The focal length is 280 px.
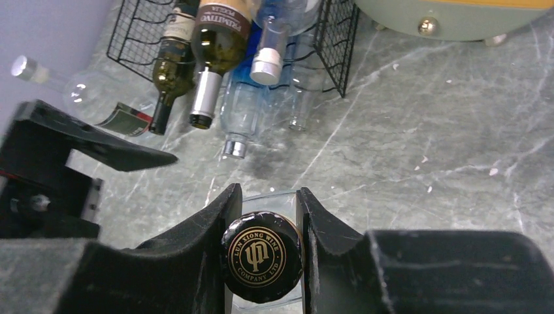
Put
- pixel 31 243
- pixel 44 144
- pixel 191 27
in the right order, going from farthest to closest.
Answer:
pixel 191 27, pixel 44 144, pixel 31 243

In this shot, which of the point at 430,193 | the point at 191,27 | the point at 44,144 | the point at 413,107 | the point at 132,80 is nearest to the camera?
the point at 44,144

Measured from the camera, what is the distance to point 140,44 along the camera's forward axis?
0.678 m

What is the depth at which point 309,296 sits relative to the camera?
99mm

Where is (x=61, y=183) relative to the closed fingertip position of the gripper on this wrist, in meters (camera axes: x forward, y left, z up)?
(0.099, 0.189, -0.006)

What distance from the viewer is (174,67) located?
1.682ft

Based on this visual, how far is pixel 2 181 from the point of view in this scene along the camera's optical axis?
0.210 m

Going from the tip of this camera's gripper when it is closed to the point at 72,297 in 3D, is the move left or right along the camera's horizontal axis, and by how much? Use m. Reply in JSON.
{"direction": "left", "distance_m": 0.021}

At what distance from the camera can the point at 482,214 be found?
0.342m

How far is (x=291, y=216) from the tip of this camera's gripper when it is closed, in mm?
298

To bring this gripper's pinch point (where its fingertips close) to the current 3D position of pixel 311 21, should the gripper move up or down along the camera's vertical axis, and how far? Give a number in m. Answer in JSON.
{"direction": "up", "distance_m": 0.184}

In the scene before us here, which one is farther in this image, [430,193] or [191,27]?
[191,27]

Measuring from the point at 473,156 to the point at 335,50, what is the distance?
0.842 ft

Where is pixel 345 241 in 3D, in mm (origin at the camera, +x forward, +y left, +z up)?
(74, -17, -22)

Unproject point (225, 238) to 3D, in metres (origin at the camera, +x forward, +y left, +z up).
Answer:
(0.099, 0.020, -0.029)

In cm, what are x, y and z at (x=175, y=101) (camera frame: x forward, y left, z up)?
(58.9, 22.2, 11.2)

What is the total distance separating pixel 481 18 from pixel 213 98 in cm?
32.8

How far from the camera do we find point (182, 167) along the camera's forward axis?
1.777 feet

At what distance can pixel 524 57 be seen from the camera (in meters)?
0.362

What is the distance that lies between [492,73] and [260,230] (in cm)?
41.9

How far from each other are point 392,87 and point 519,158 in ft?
0.592

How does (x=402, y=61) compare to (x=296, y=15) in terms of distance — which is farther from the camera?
(x=402, y=61)

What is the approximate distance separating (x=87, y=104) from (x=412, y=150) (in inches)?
20.38

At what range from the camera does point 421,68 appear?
0.409 m

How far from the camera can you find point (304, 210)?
109mm

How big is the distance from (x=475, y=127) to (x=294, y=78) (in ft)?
0.855

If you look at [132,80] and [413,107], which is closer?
[413,107]
